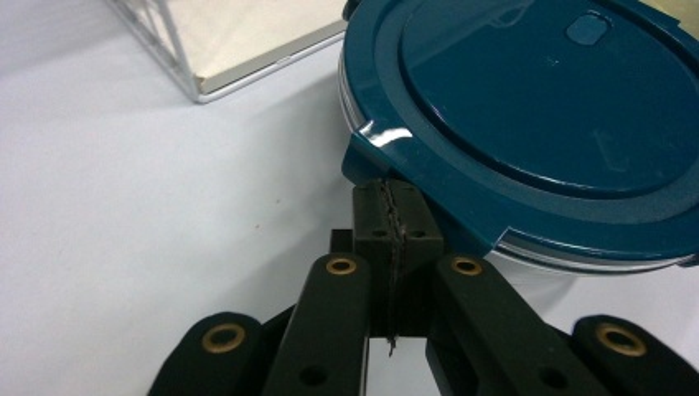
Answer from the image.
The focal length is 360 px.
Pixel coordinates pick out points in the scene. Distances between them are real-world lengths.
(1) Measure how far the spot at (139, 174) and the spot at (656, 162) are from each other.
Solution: 0.196 m
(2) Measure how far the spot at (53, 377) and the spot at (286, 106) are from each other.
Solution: 0.152 m
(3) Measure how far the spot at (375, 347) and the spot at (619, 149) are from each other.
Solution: 0.104 m
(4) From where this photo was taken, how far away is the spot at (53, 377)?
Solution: 0.125 m
